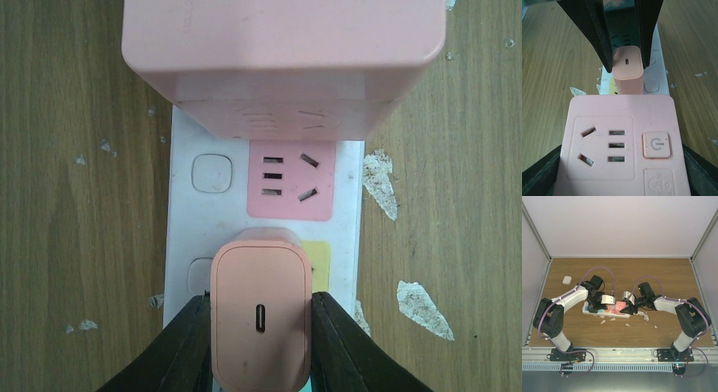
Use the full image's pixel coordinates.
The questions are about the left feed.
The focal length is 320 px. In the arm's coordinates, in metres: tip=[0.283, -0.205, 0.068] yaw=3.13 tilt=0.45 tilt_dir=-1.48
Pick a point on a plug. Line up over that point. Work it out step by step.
Plug: pixel (261, 277)
Where the gripper would land: (261, 314)
Error right in the image: about 0.001 m
Error up in the image: about 0.013 m
Image right, in the arm's axes = (cos(yaw), sin(yaw)) = (cos(3.13), sin(3.13)) = (-1.000, 0.012)
Image up, in the arm's axes = (-sin(yaw), cos(yaw)) = (-0.012, -1.000)
Move = error right * image right + error up * image up = 0.001 * (-1.000, 0.012) + 0.013 * (-0.012, -1.000) = (-0.001, -0.013) m
Target = tip + move = (0.283, -0.205) + (-0.001, -0.013) = (0.282, -0.218) m
Length of the move = sqrt((-0.001)^2 + (-0.013)^2) = 0.013 m
Lined up already (within 0.02 m)? 0.013 < 0.02, so yes
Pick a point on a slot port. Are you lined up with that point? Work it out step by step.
Slot port: pixel (261, 317)
Where the gripper would land: (261, 314)
Error right in the image: about 0.000 m
Error up in the image: about 0.002 m
Image right, in the arm's axes = (cos(yaw), sin(yaw)) = (cos(3.13), sin(3.13)) = (-1.000, 0.012)
Image up, in the arm's axes = (-sin(yaw), cos(yaw)) = (-0.012, -1.000)
Move = error right * image right + error up * image up = 0.000 * (-1.000, 0.012) + 0.002 * (-0.012, -1.000) = (0.000, -0.002) m
Target = tip + move = (0.283, -0.205) + (0.000, -0.002) = (0.283, -0.207) m
Length of the move = sqrt(0.000^2 + (-0.002)^2) = 0.002 m
Lined up (within 0.02 m)? 0.002 < 0.02, so yes
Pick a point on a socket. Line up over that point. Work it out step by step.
Socket: pixel (183, 221)
Where the gripper would land: (261, 314)
Error right in the image: about -0.032 m
Error up in the image: about 0.026 m
Image right, in the arm's axes = (cos(yaw), sin(yaw)) = (cos(3.13), sin(3.13)) = (-1.000, 0.012)
Image up, in the arm's axes = (-sin(yaw), cos(yaw)) = (-0.012, -1.000)
Move = error right * image right + error up * image up = -0.032 * (-1.000, 0.012) + 0.026 * (-0.012, -1.000) = (0.032, -0.026) m
Target = tip + move = (0.283, -0.205) + (0.032, -0.026) = (0.315, -0.231) m
Length of the move = sqrt(0.032^2 + (-0.026)^2) = 0.041 m
Lined up already (within 0.02 m)? 0.041 >= 0.02, so no
